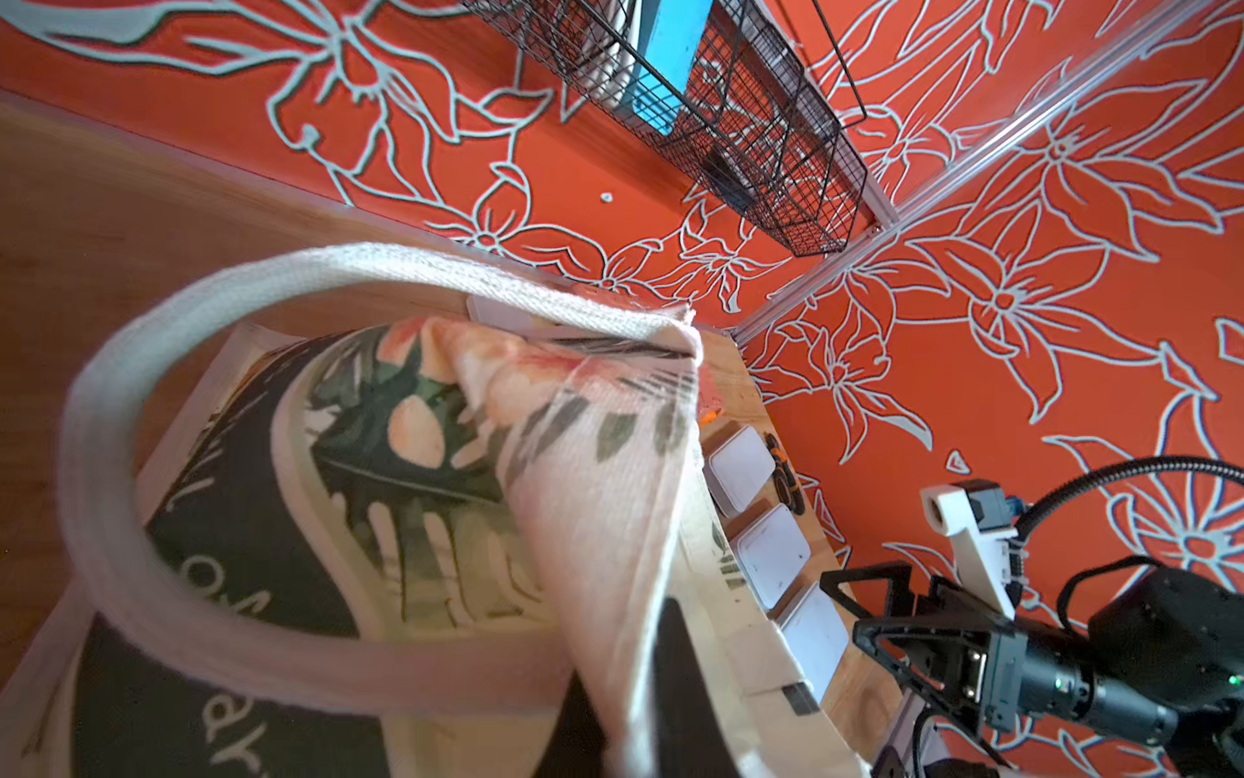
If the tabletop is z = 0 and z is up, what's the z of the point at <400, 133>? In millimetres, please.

~89 millimetres

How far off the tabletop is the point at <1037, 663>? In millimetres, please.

~288 millimetres

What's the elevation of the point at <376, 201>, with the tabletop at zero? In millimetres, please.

~0 millimetres

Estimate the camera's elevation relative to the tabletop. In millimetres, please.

~363 millimetres

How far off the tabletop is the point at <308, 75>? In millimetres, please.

~100 millimetres

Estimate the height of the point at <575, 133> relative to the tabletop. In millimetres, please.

~183 millimetres

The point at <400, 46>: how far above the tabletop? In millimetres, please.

~164 millimetres

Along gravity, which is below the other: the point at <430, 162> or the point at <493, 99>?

The point at <430, 162>

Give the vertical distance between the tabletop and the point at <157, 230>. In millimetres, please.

~0 millimetres

